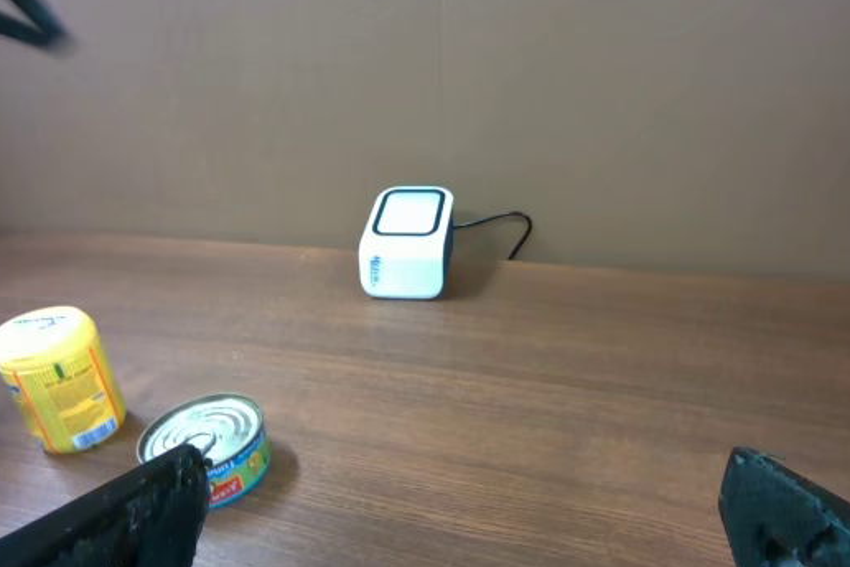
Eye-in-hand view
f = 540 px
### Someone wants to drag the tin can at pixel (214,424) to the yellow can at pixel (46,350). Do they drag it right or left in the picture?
Left

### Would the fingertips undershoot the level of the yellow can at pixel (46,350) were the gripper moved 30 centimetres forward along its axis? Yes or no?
No

